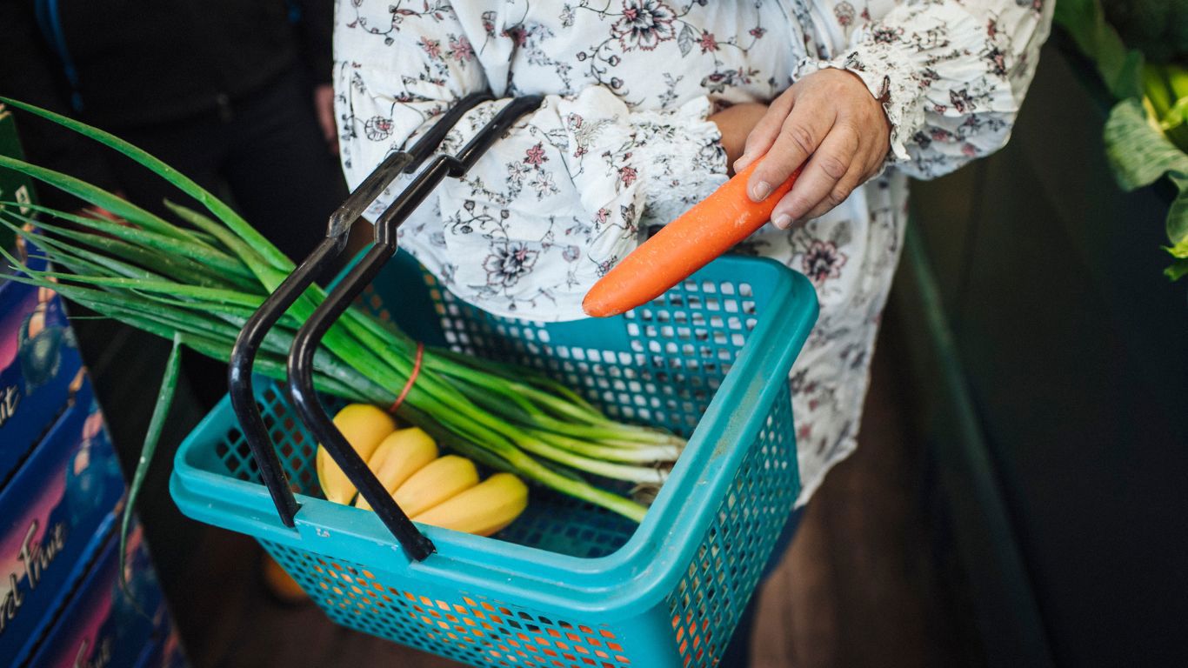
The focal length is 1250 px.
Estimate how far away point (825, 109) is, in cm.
83.8
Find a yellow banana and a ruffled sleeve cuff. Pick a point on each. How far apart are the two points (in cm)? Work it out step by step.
Yellow banana: at (480, 506), depth ≈ 94.2 cm
Ruffled sleeve cuff: at (884, 86), depth ≈ 85.5 cm
Gap in the image plane ≈ 41.2 cm
Depth gap = 94.2 - 85.5 = 8.7 cm
Distance = √(gap in the image plane² + depth gap²) = √(41.2² + 8.7²) = 42.1 cm
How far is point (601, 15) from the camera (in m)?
0.900
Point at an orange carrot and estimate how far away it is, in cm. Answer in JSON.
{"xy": [684, 246], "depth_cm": 79.0}
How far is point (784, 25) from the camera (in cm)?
94.3
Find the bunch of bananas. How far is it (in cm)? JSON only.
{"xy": [419, 476], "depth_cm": 94.7}
